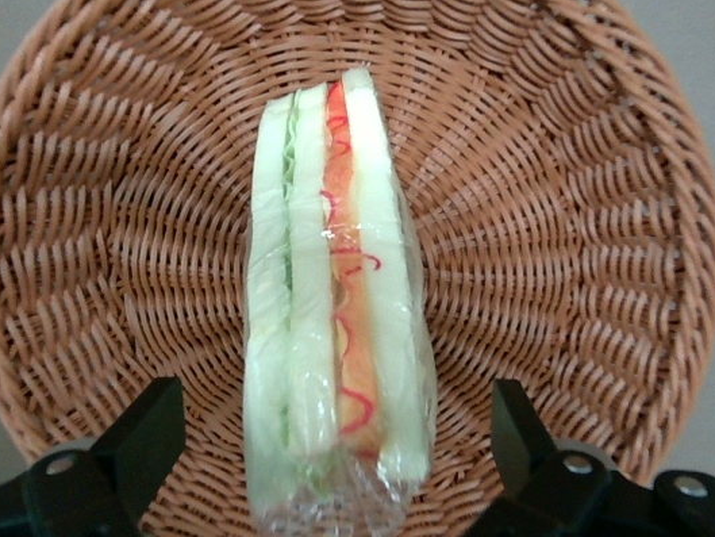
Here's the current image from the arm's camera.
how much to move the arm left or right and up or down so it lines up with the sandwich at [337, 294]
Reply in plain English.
Depth aside, aligning with the sandwich at [337, 294] needs a move of 0.001 m to the left and 0.032 m up.

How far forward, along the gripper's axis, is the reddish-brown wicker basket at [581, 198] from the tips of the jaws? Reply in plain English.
The reddish-brown wicker basket at [581, 198] lies ahead of the gripper tips, along the gripper axis, by 0.078 m.

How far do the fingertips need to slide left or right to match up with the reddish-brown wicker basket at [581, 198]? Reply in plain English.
The off-center distance of the reddish-brown wicker basket at [581, 198] from the gripper centerline is 0.102 m to the right.

